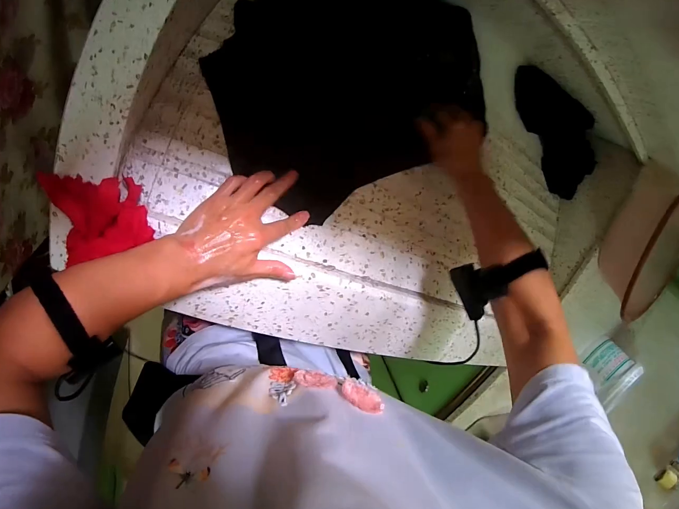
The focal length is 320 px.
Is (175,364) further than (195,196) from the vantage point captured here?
Yes

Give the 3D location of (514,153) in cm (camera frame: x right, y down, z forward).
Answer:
(34.0, -19.7, 54.3)

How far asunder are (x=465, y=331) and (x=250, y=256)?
1.226 feet

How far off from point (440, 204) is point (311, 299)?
23.9 centimetres

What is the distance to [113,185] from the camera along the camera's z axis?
255 mm

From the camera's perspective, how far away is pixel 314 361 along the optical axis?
1.426ft

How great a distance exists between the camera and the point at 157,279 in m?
0.24

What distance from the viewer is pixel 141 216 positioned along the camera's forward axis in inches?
10.68

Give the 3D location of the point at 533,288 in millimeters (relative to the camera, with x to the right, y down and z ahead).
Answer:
(197, 36, 285)

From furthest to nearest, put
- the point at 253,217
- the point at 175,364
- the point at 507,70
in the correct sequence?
the point at 507,70
the point at 175,364
the point at 253,217

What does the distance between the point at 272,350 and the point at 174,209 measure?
0.21 m

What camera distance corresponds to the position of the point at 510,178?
1.753 feet

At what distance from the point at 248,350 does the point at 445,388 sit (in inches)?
25.20

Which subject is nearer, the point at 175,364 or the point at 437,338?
the point at 175,364

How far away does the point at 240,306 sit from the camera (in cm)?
36.8

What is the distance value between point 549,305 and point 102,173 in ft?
1.51

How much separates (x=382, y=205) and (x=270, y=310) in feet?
0.65

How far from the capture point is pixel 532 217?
57.3cm

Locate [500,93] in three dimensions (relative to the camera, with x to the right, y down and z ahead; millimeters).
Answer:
(306, -310, 510)

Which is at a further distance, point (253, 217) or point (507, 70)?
point (507, 70)

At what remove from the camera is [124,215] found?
10.07 inches

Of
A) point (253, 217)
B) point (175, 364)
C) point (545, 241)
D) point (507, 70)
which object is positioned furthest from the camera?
point (545, 241)

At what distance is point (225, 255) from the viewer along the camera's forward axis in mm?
292
